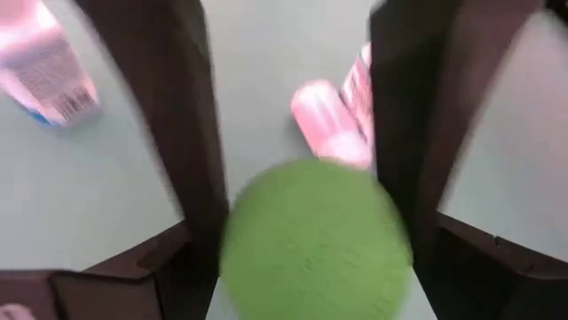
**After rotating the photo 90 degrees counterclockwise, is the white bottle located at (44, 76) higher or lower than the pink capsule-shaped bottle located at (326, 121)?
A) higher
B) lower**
B)

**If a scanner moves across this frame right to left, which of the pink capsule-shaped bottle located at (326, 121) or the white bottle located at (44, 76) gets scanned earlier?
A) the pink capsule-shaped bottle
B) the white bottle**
A)

